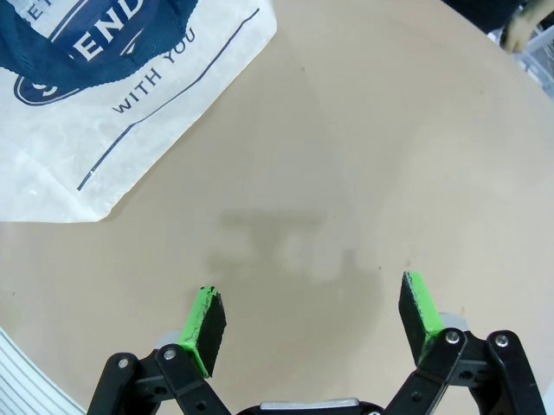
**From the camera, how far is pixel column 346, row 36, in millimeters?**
About 273 millimeters

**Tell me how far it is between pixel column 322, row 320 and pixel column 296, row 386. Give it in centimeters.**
About 6.5 centimeters

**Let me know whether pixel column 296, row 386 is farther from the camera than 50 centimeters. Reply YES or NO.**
NO

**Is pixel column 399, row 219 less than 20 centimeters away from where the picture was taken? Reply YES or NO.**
NO

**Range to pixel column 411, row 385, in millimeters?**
About 69 millimeters

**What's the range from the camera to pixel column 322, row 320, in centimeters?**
About 24.8 centimeters

